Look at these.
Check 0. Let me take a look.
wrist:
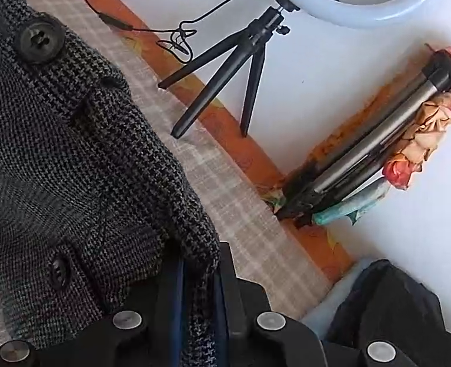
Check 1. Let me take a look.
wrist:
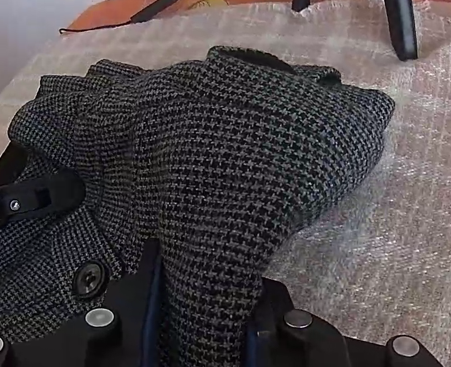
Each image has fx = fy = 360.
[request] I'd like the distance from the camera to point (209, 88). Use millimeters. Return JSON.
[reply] {"value_mm": 101}
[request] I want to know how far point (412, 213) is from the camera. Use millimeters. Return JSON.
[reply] {"value_mm": 118}
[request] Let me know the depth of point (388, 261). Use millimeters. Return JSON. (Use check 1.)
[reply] {"value_mm": 113}
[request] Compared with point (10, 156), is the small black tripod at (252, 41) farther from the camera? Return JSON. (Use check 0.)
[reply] {"value": true}
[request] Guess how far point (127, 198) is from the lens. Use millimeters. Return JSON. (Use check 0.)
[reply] {"value_mm": 108}
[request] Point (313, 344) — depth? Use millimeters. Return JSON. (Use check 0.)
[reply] {"value_mm": 71}
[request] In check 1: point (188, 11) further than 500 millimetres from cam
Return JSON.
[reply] {"value": false}
